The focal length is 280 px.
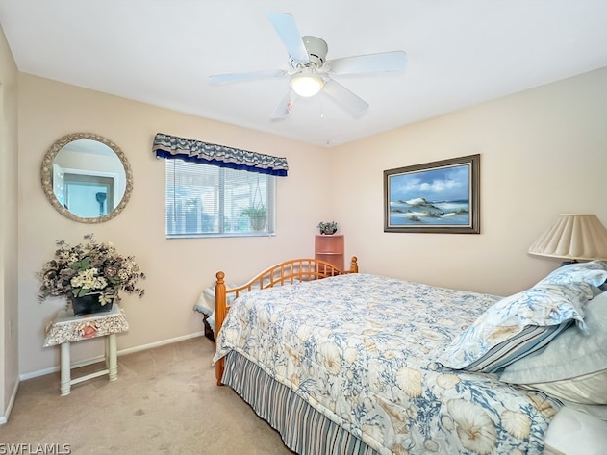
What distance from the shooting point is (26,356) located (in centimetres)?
232

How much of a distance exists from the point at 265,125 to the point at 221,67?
133 cm

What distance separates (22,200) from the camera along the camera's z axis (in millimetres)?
2304

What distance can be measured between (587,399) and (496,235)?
224 cm

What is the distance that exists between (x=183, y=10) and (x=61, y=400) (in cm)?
282

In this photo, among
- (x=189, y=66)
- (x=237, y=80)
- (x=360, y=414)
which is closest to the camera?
(x=360, y=414)

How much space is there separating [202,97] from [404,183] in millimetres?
2512

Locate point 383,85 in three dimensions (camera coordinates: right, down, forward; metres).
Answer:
(0.73, -1.30, 2.52)

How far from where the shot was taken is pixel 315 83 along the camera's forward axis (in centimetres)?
177

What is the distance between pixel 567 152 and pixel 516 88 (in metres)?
0.73

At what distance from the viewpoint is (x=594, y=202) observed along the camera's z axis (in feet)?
7.37

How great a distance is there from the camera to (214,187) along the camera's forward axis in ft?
11.2

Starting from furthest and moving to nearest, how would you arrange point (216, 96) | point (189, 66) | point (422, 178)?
1. point (422, 178)
2. point (216, 96)
3. point (189, 66)

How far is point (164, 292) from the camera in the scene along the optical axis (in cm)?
301

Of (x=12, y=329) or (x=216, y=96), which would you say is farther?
(x=216, y=96)

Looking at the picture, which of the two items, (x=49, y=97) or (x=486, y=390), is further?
(x=49, y=97)

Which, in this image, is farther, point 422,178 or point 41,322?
point 422,178

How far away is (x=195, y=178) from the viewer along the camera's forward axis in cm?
326

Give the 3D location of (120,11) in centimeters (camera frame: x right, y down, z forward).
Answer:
(-110, -131, 167)

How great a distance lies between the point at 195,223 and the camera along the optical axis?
327cm

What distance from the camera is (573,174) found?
7.67ft

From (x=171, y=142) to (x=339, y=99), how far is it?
1.89 meters

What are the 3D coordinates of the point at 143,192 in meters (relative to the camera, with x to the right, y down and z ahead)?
(-1.67, -0.36, 2.89)
